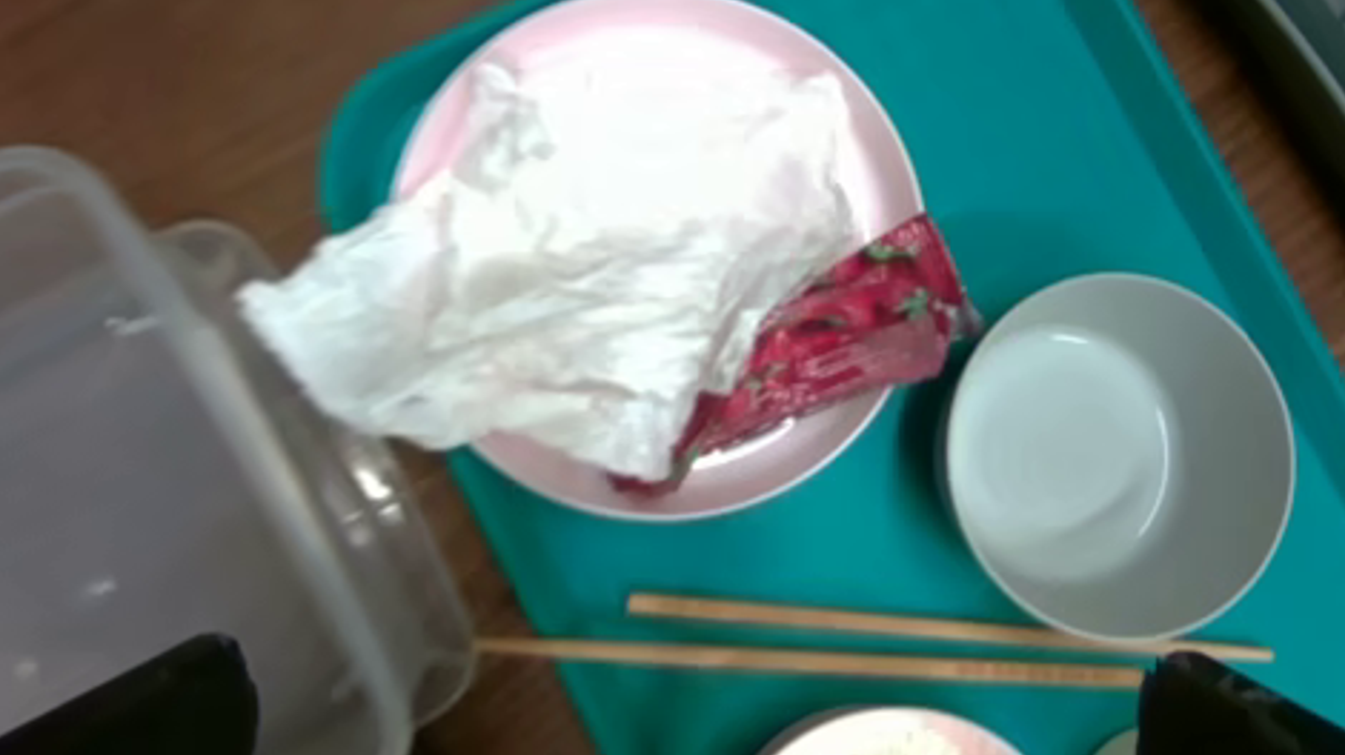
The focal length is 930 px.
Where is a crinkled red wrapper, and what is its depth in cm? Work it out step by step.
Position in the image: (865, 327)
Endpoints: (615, 488), (955, 275)
Size in the image = √((955 - 615)² + (488 - 275)²) = 401 px
Actual size ≈ 13.3 cm
Depth = focal length · actual size / size in the image = 930 · 13.3 / 401 = 30.8 cm
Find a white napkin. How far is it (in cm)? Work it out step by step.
Position in the image: (542, 298)
Endpoints: (396, 437), (780, 72)
Size in the image = √((780 - 396)² + (437 - 72)²) = 530 px
Actual size ≈ 18.5 cm
Depth = focal length · actual size / size in the image = 930 · 18.5 / 530 = 32.5 cm
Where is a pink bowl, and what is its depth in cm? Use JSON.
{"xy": [713, 27], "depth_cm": 33.1}
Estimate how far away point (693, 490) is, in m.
0.324
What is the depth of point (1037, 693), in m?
0.343
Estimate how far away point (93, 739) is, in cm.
7.1
